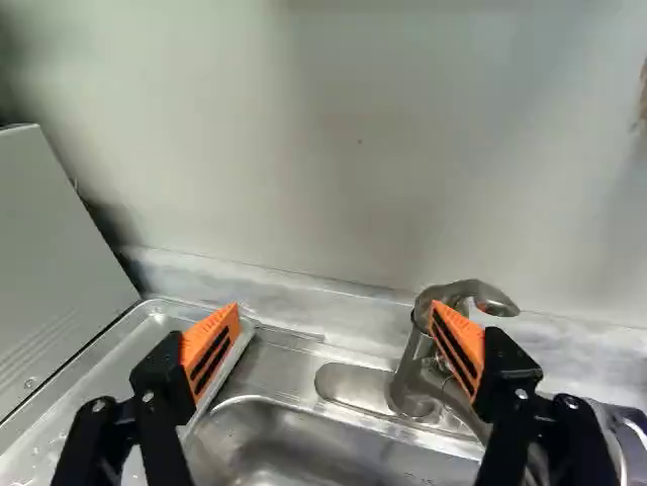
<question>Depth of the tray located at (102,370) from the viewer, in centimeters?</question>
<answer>35.4</answer>
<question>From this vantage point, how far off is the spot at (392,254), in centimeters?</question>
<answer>32.7</answer>
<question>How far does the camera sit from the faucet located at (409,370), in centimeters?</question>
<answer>25.7</answer>
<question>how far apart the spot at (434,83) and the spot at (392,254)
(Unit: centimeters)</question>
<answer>19.2</answer>
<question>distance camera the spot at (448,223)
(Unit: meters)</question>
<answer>0.283</answer>
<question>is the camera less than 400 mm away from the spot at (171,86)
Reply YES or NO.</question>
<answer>YES</answer>
